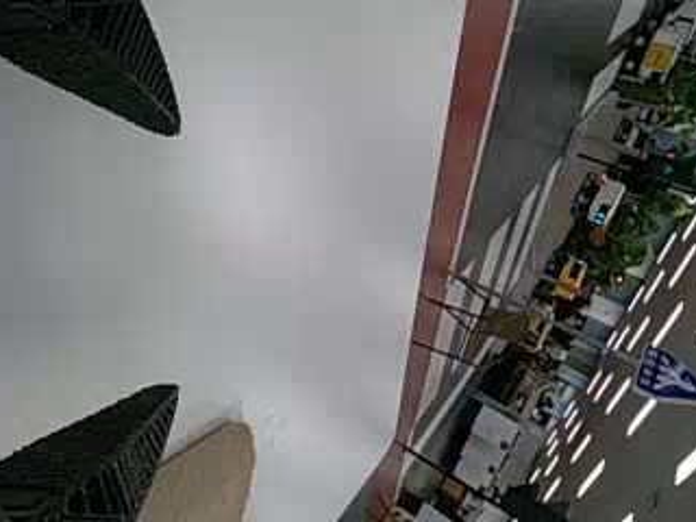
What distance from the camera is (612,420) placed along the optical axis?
24.225 feet

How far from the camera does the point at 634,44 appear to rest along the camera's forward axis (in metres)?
6.64

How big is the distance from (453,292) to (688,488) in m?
3.09

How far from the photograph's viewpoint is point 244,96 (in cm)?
27.7

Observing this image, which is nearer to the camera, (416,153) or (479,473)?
(416,153)

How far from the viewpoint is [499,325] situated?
11.570ft

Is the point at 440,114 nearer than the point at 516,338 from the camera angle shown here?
Yes

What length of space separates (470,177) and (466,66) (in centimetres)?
92.2

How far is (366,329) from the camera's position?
59.9cm

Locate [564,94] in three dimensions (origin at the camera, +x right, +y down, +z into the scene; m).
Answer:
(2.131, -1.641, 4.513)

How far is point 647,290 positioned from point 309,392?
10.02 meters

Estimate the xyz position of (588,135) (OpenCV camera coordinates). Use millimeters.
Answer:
(3345, -1742, 6366)

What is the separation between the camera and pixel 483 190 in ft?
12.06

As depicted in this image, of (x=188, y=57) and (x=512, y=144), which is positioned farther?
(x=512, y=144)

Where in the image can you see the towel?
(207, 475)

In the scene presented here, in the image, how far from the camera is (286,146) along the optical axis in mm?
326

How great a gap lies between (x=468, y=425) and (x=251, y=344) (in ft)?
26.15

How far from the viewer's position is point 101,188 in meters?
0.23
